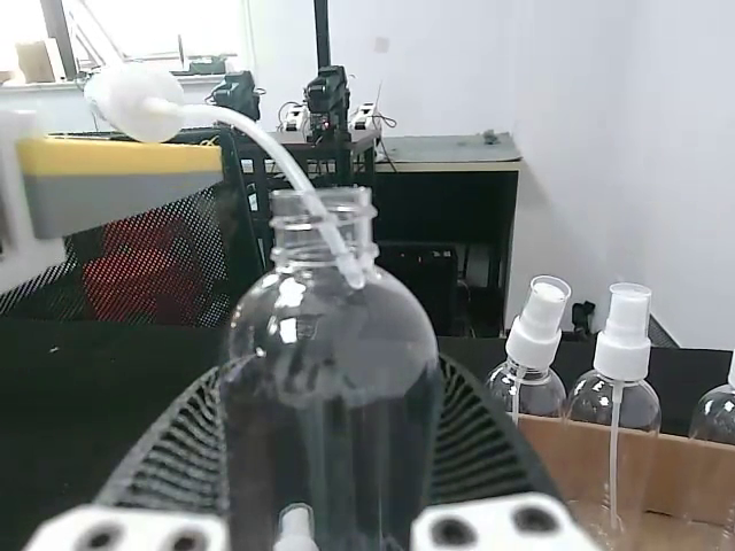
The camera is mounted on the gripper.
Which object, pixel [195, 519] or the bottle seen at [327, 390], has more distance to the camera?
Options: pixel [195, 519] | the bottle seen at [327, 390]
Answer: the bottle seen at [327, 390]
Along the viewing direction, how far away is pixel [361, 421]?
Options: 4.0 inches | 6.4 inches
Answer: 4.0 inches
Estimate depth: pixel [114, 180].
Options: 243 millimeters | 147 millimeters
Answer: 147 millimeters
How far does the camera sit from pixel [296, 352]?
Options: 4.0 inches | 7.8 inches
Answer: 4.0 inches
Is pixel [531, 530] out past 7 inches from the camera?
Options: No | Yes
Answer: No
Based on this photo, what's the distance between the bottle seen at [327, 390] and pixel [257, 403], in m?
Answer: 0.014 meters
